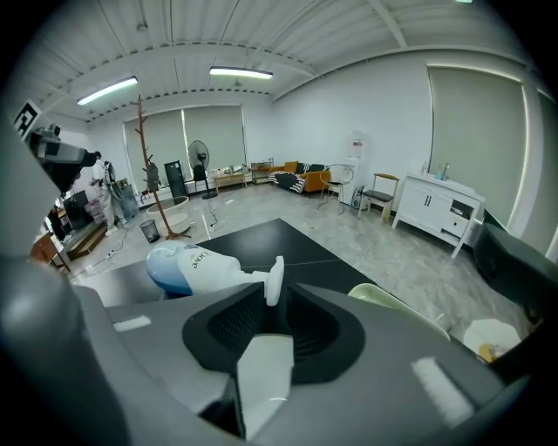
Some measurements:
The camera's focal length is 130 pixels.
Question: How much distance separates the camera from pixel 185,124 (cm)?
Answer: 267.8cm

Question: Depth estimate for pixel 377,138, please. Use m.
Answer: 1.660m

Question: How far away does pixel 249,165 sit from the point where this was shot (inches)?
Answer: 154.2in

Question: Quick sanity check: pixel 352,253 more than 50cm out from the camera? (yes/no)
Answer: Yes

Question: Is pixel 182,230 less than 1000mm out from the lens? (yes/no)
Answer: No

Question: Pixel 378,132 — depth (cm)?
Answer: 159.5cm

